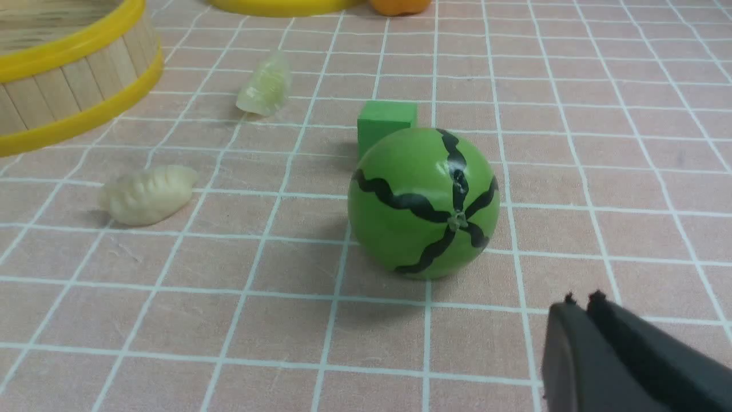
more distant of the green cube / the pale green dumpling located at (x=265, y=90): The pale green dumpling
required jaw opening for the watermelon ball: 7.4 cm
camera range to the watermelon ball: 23.5 cm
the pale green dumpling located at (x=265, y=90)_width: 3.5 cm
